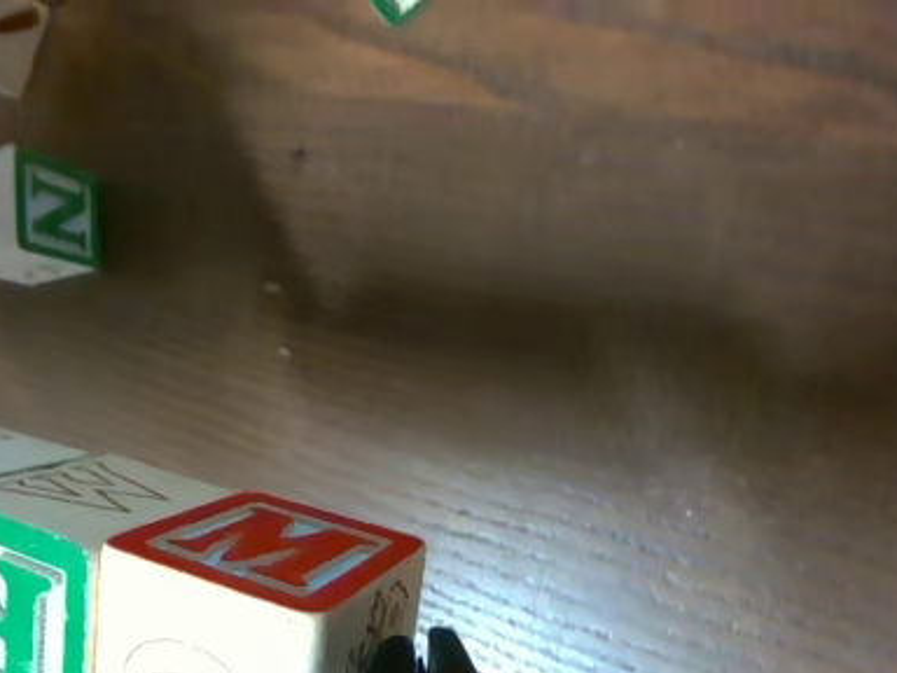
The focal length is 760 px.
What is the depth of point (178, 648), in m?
0.087
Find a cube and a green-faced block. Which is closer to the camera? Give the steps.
Cube: pixel (19, 197), depth ≈ 20.5 cm
Green-faced block: pixel (10, 571), depth ≈ 9.6 cm
Comparison: 9.6 < 20.5
Answer: green-faced block
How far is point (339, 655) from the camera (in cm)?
8.5
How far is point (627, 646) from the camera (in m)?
0.161
